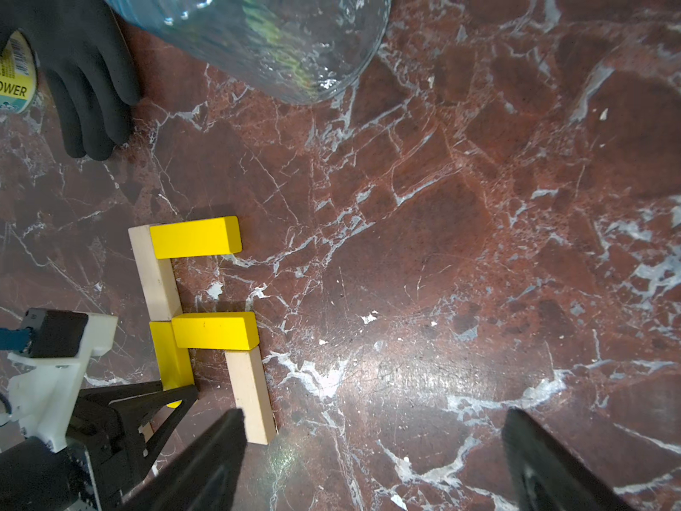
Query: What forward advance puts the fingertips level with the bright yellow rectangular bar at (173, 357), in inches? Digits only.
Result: 6.1
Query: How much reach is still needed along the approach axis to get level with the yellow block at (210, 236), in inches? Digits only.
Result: 6.6
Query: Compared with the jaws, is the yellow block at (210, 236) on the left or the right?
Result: left
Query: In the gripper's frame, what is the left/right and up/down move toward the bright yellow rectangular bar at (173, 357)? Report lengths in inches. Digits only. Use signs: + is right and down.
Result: (-8.1, 5.1)
